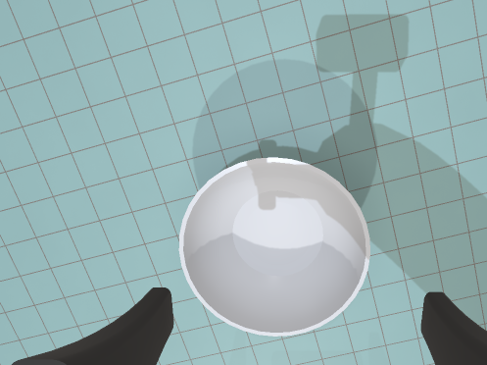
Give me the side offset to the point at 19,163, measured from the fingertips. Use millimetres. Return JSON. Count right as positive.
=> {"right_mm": -212}
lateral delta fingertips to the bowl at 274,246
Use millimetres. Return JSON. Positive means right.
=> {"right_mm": -19}
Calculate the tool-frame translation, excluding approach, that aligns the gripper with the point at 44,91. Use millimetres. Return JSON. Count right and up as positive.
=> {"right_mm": -183, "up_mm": 64}
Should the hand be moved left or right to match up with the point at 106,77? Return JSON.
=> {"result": "left"}
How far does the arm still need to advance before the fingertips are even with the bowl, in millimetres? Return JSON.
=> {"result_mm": 168}
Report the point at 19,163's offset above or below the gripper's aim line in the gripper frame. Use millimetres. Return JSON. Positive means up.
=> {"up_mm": 12}
